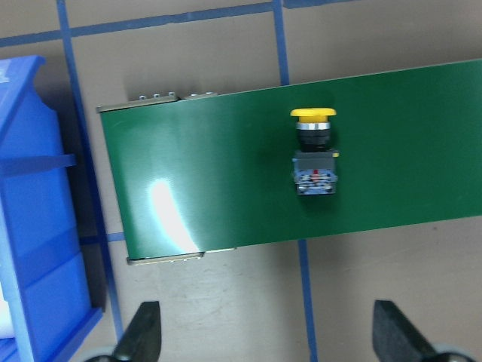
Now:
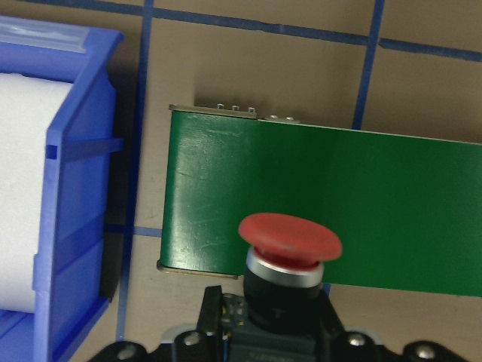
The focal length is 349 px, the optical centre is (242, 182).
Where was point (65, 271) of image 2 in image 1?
[37, 283]
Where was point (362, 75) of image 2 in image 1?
[277, 37]
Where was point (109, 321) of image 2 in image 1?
[106, 329]
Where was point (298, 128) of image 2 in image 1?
[219, 99]
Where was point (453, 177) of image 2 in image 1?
[377, 106]
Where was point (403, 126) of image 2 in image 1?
[328, 75]
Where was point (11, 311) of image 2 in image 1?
[11, 339]
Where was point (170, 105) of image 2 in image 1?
[97, 108]
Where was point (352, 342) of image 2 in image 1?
on the gripper
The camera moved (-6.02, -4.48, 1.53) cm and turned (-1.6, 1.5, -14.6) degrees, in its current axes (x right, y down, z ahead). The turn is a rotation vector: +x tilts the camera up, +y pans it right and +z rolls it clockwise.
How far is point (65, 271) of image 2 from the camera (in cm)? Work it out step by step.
Same point in image 1: (37, 283)
Lens distortion: small
Without the rotation = (37, 283) rotated by (1.6, -1.5, 14.6) degrees = (8, 218)
Parallax in x = 8 − 65 = -57 px
Pixels from centre = 8 − 242 = -234 px
Depth = (focal length × move right − pixels from centre × move ahead) / parallax = (349 × (-6.02) − (-234) × 1.53) / (-57) = (-2100.98 − (-358.02)) / (-57) = -1742.96 / (-57) = 30.6 cm
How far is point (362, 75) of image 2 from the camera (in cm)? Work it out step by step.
Same point in image 1: (277, 37)
Lens distortion: small
Without the rotation = (277, 37) rotated by (1.6, -1.5, 14.6) degrees = (305, 39)
Parallax in x = 305 − 362 = -57 px
Pixels from centre = 305 − 242 = 63 px
Depth = (focal length × move right − pixels from centre × move ahead) / parallax = (349 × (-6.02) − 63 × 1.53) / (-57) = (-2100.98 − 96.39) / (-57) = -2197.37 / (-57) = 38.6 cm
